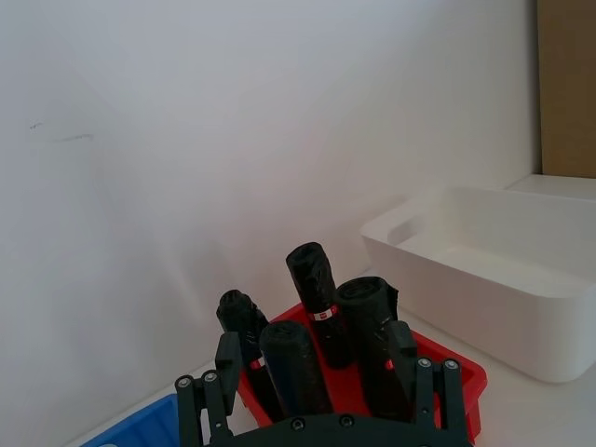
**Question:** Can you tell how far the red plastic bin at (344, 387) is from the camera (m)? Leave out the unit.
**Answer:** 0.425

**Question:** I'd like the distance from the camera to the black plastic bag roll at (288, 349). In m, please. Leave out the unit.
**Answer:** 0.275

